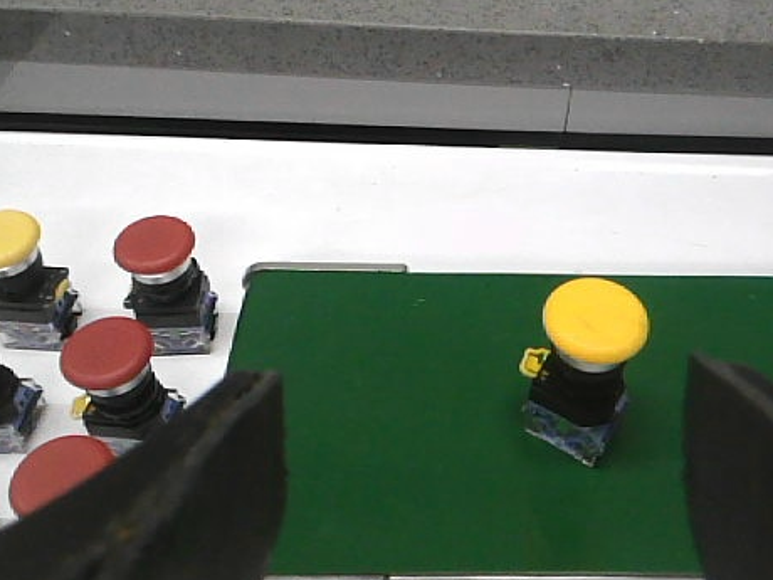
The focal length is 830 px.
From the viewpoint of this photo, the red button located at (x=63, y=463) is 32.6 cm away.
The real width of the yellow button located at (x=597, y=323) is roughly 3.8 cm.
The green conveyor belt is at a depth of 33.4 cm.
